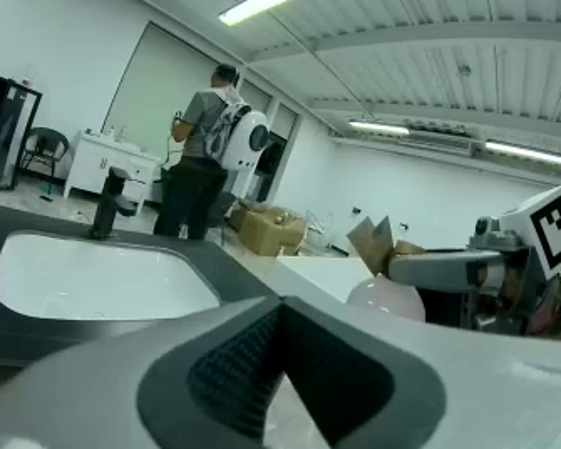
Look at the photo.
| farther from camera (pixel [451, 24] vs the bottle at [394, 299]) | pixel [451, 24] |
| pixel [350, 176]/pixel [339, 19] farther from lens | pixel [350, 176] |
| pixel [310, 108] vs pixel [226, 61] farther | pixel [310, 108] |
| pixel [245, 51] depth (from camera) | 327 cm |
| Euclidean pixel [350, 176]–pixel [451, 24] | 360 cm |
